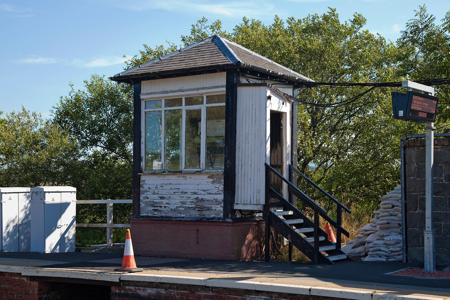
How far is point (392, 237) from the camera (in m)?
10.594
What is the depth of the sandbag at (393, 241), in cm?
1052.0
